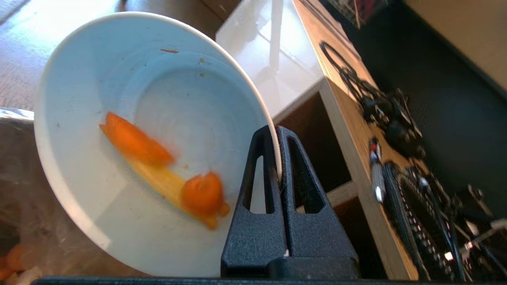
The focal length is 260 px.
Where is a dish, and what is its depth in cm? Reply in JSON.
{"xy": [151, 98], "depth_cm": 15.5}
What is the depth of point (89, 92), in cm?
13.4
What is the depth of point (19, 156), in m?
0.19
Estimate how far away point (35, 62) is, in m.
0.58
